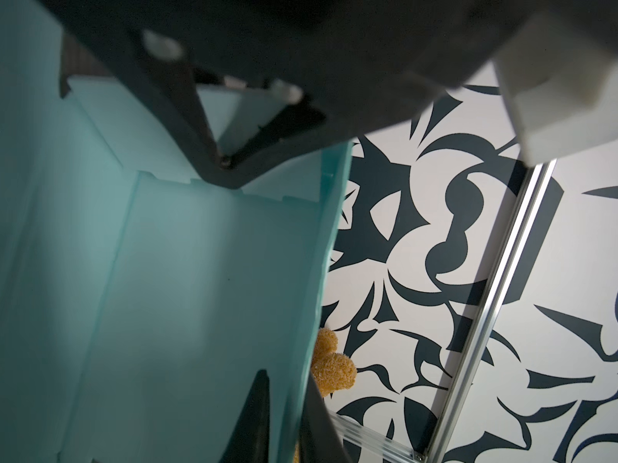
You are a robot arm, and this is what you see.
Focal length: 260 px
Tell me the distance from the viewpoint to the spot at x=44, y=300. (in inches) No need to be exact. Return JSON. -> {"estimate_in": 4}
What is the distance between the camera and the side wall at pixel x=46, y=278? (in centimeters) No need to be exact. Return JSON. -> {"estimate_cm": 11}
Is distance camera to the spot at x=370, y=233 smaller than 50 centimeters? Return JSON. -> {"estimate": false}
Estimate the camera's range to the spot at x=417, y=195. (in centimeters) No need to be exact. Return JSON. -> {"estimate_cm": 66}
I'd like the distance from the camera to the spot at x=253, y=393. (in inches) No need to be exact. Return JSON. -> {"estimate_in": 3}
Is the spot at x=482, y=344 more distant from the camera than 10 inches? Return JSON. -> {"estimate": true}
